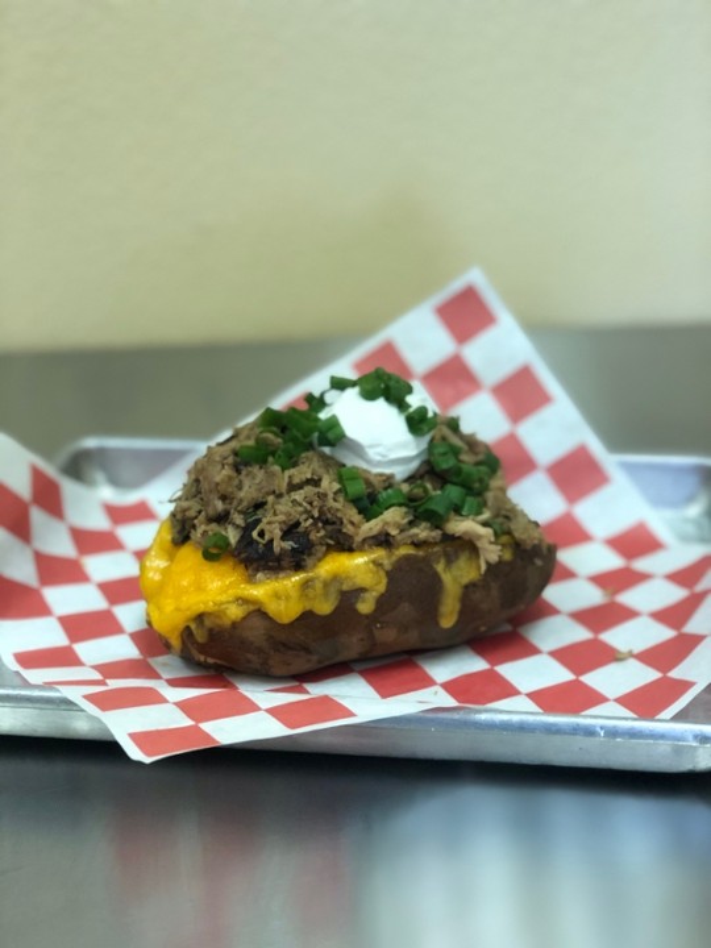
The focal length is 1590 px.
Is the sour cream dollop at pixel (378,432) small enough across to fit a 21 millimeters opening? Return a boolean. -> false
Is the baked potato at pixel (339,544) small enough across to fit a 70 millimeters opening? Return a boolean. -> false
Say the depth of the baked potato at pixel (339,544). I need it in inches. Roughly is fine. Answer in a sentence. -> Looking through the camera, the baked potato at pixel (339,544) is about 21 inches away.
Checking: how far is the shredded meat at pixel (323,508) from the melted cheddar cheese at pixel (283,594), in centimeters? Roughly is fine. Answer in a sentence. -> In the real scene, the shredded meat at pixel (323,508) and the melted cheddar cheese at pixel (283,594) are separated by 3 centimeters, point to point.
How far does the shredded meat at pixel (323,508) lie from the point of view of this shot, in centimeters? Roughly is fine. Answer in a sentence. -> Along the camera's viewing axis, the shredded meat at pixel (323,508) is 53 centimeters out.
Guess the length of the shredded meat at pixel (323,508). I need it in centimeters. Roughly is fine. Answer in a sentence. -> Based on the photo, the length of the shredded meat at pixel (323,508) is estimated at 12 centimeters.
